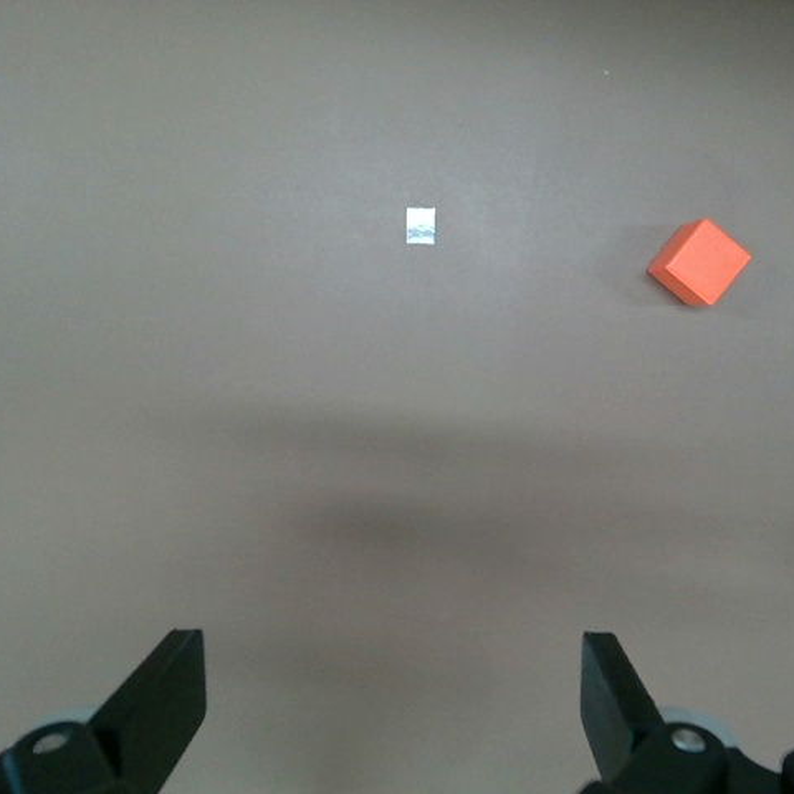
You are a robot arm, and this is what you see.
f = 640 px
Measured only along the gripper's pointing direction, how far away from the fingertips is the orange cube? (Unit: cm) Digits only.
34.8
How far sideways must you move the gripper to be aligned with the orange cube? (Unit: cm) Digits only. Count right as positive.
+21.6
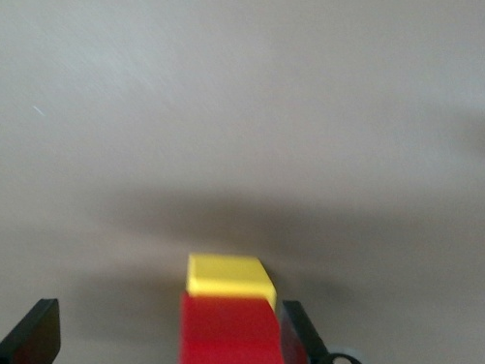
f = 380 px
Measured only along the gripper's pointing direction, how far away from the fingertips is the yellow block at <214, 274>? (Unit: cm) Digits only.
7.6
How far sideways must you move the gripper to be aligned with the yellow block at <214, 274>? (Unit: cm) Digits only. Positive means right.
+2.3
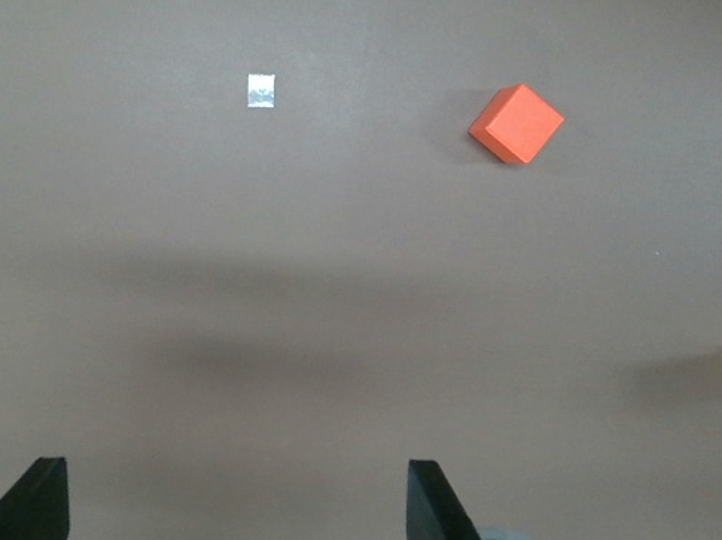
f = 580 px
Measured only along the gripper's pointing direction, how far away from the fingertips is the orange cube? (Unit: cm) Digits only.
33.8
How far sideways must you move the gripper to be aligned with the orange cube? (Unit: cm) Digits only. Count right as positive.
+21.5
